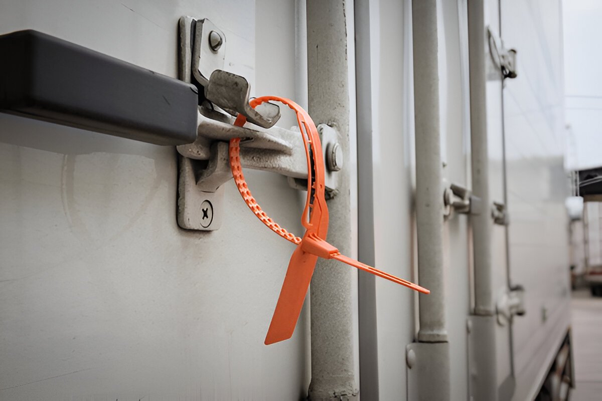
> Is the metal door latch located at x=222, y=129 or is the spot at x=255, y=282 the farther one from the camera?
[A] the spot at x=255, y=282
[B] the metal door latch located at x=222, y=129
[A]
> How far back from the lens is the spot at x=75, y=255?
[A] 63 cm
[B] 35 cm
[A]
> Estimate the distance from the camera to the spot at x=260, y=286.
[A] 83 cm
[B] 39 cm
[A]
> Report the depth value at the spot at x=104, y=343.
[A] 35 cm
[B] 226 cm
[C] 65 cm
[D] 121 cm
[C]
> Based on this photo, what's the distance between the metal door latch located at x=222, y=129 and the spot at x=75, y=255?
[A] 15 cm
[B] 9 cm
[A]
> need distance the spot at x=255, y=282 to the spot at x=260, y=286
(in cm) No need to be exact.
1 cm
